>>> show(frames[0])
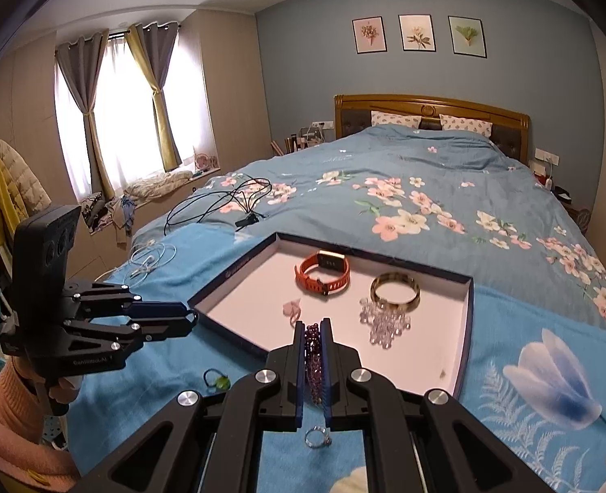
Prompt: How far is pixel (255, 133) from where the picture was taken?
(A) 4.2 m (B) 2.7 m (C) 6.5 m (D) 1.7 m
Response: (B)

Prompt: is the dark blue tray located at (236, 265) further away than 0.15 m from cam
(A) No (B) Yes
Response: (B)

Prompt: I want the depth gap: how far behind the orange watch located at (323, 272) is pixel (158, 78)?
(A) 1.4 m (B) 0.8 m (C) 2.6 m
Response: (A)

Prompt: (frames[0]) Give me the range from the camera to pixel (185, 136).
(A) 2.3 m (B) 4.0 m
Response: (A)

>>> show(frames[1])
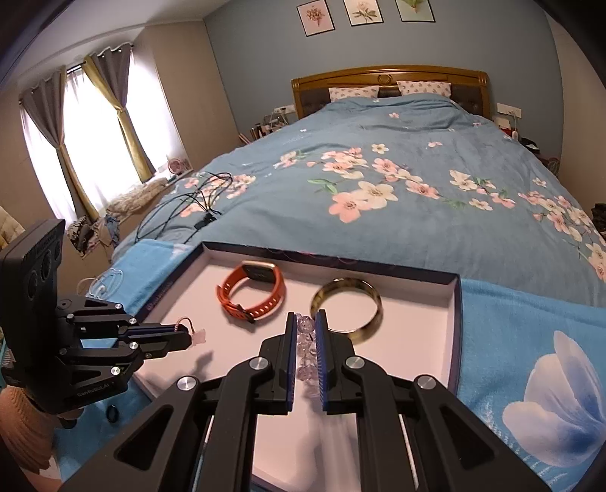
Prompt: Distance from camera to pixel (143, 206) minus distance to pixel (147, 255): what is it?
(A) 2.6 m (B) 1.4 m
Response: (B)

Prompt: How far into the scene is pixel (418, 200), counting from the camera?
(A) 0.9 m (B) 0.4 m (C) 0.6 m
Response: (B)

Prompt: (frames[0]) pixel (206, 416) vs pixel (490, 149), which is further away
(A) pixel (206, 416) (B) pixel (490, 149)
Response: (B)

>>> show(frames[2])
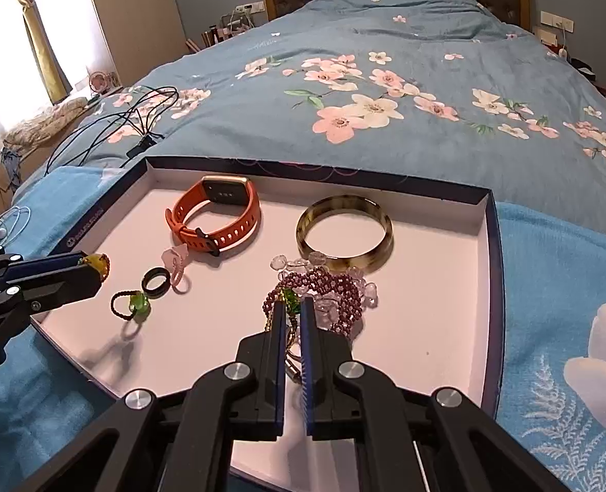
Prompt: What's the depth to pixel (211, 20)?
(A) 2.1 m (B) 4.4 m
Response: (A)

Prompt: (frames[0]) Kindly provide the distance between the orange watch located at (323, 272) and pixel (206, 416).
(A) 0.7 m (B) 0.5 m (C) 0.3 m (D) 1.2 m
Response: (C)

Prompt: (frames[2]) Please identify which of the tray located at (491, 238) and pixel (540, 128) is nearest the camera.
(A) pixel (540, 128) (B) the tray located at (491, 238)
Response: (B)

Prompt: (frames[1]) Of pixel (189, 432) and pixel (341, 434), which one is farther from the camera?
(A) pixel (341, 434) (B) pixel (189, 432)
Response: (A)

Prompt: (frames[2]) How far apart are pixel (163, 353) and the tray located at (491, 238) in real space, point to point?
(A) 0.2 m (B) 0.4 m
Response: (A)

